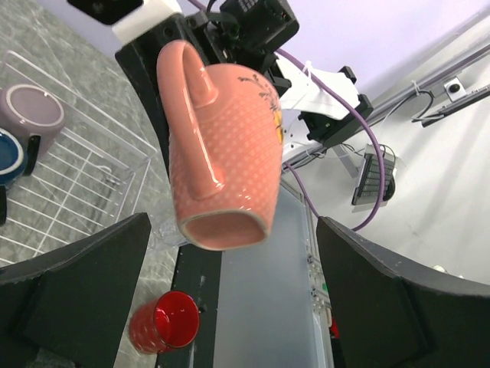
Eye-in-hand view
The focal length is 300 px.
Robot, how far are your fingertips from the terracotta mug near (222, 107)? Tell me briefly.
7 cm from the fingertips.
